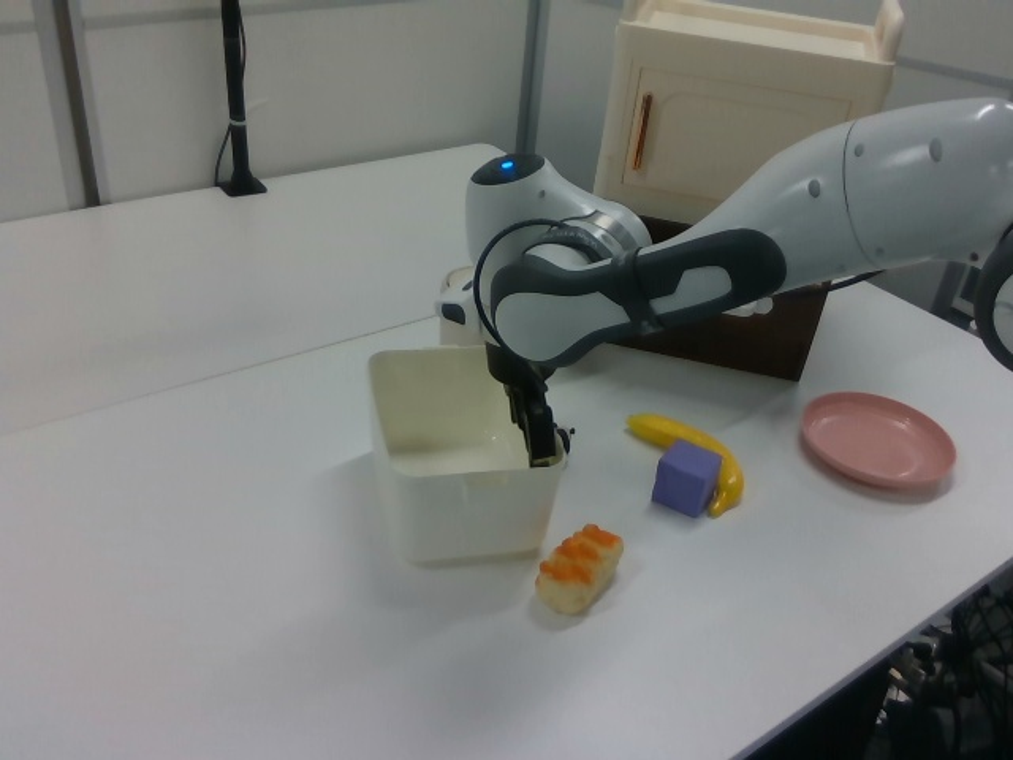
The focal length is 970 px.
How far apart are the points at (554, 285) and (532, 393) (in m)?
0.239
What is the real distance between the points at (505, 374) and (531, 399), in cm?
4.0
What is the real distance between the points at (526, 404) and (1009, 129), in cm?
52.1
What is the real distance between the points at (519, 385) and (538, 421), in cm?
4.2
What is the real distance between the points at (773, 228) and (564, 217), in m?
0.221
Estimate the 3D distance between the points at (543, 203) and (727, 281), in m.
0.215
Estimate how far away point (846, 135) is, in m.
0.677
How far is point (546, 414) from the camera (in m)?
0.978
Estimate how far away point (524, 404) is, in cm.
99.9
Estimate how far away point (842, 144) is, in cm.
67.2
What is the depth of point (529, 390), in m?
0.990
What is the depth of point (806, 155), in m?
0.688
